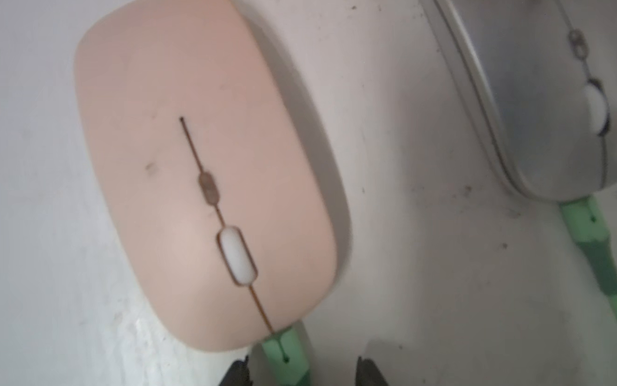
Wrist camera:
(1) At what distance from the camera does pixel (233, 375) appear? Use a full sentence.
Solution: Pixel (233, 375) has a depth from the camera of 3.2 inches.
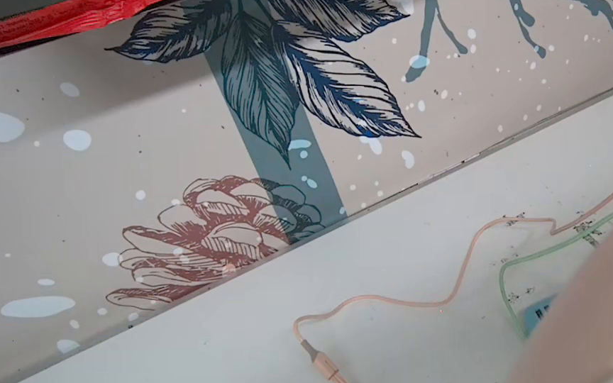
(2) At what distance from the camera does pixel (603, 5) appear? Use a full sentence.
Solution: Pixel (603, 5) has a depth from the camera of 26.2 inches.
